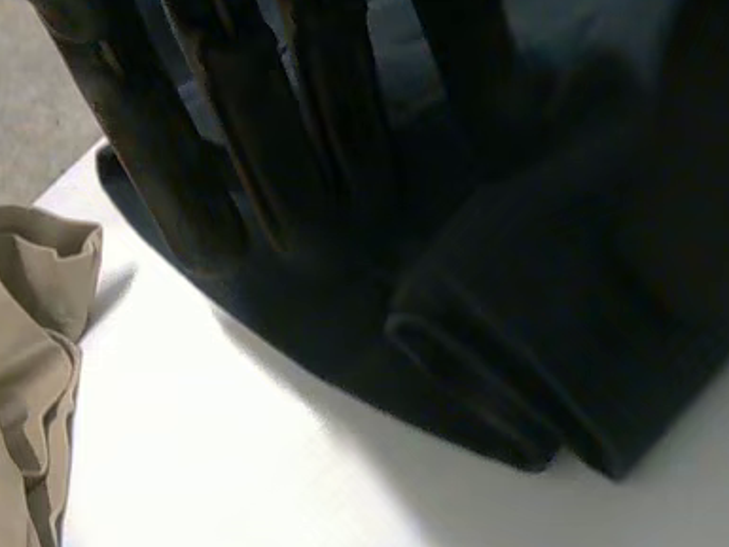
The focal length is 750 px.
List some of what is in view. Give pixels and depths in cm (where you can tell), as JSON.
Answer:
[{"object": "beige garment", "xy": [6, 398], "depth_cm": 27.3}, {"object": "shorts", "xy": [610, 341]}]

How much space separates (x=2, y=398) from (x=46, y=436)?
2.9 centimetres

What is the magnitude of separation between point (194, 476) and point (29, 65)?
1.740 ft

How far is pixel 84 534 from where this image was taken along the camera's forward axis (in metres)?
0.20

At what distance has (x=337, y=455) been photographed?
6.36 inches

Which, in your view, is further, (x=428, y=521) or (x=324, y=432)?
(x=324, y=432)

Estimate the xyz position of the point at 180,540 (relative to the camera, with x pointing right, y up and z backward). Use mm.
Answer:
(-43, -62, -175)

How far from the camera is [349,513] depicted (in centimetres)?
14.7

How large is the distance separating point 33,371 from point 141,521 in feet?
0.39

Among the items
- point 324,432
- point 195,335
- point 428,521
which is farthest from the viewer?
point 195,335

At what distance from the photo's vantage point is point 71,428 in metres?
0.26

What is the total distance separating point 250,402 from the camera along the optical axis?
197mm

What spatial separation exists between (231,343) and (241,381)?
0.02m

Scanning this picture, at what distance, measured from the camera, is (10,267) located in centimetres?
28.1

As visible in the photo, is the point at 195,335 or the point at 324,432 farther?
the point at 195,335

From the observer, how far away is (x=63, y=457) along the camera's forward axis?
0.25 m

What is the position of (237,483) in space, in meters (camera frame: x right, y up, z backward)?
(-0.030, -0.050, -0.176)

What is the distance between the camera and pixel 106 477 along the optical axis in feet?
0.71
